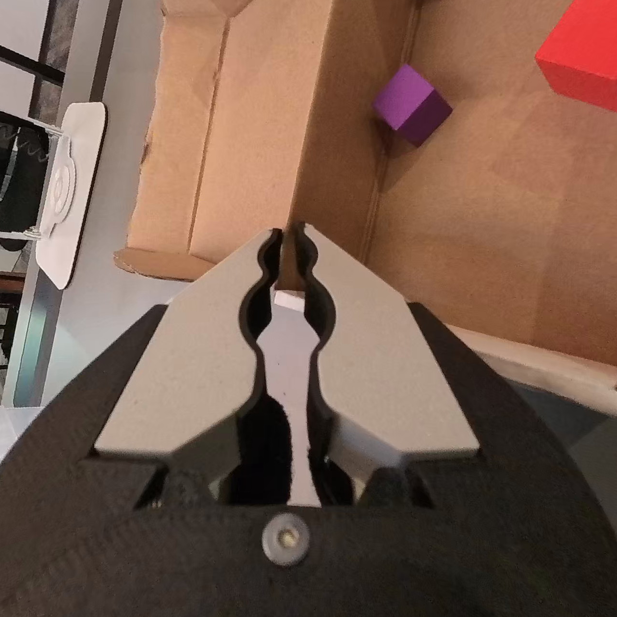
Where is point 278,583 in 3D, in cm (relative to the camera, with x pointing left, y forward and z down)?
(0.4, 4.9, 3.2)

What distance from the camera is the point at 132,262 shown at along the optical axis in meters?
0.204

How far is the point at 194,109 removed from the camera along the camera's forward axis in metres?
0.221

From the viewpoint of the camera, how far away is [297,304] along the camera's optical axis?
154 millimetres

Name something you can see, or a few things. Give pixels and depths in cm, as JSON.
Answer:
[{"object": "open box", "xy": [527, 208], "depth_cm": 13.6}, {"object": "purple cube", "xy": [410, 103], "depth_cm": 14.5}]

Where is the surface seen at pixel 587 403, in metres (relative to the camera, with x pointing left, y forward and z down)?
(-0.061, 0.091, 0.020)

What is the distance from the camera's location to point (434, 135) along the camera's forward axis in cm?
15.8

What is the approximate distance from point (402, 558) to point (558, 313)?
108 millimetres

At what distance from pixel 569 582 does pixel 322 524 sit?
0.103 feet

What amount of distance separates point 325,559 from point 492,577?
2.0 centimetres

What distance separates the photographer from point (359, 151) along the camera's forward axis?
0.529ft

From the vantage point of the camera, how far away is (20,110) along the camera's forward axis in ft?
11.448

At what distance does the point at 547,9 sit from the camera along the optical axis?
13.2 centimetres

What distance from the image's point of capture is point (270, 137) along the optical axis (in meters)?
0.163
